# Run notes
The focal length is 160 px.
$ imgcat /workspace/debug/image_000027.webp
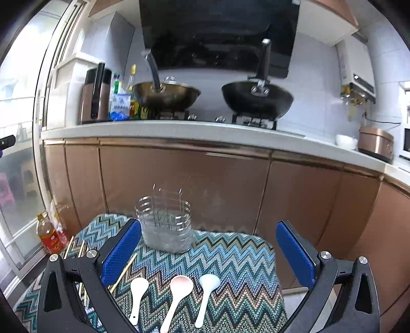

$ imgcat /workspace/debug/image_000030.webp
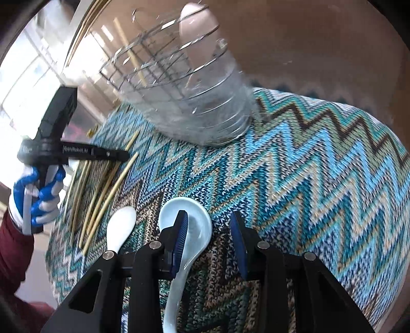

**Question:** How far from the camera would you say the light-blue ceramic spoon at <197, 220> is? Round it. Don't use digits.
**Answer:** five inches

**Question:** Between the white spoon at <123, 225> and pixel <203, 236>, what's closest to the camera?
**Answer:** pixel <203, 236>

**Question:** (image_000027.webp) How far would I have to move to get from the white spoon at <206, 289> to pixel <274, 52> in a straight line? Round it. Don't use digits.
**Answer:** forty-three inches

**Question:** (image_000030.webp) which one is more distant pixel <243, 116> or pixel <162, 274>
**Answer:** pixel <243, 116>

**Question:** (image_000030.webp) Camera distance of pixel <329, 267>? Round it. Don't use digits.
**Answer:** three inches

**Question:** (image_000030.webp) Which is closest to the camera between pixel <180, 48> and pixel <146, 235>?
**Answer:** pixel <180, 48>

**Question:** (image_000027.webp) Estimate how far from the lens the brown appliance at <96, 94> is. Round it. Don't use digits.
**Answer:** seventeen inches

